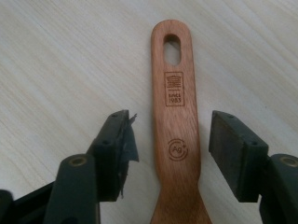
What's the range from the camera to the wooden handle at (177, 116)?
Its depth is about 5 inches.
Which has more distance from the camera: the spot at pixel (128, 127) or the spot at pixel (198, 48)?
It would be the spot at pixel (198, 48).
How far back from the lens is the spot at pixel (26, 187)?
I'd estimate 5 inches.
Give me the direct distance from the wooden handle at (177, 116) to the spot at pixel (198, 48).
About 2 inches.
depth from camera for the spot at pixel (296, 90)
It's about 5 inches away.
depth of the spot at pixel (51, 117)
About 5 inches from the camera.
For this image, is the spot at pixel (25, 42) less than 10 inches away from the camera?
yep
